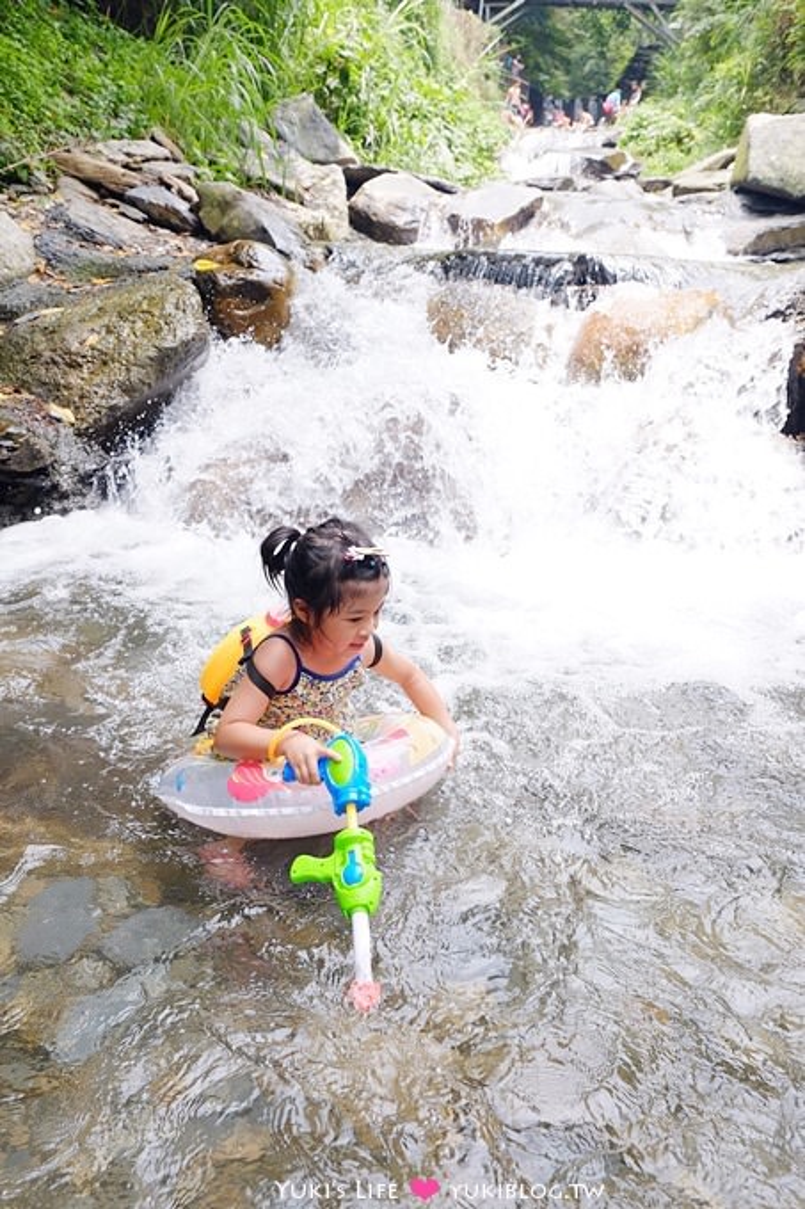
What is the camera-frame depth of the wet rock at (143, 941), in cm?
191.7
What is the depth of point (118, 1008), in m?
1.705
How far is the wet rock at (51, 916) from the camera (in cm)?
194.4
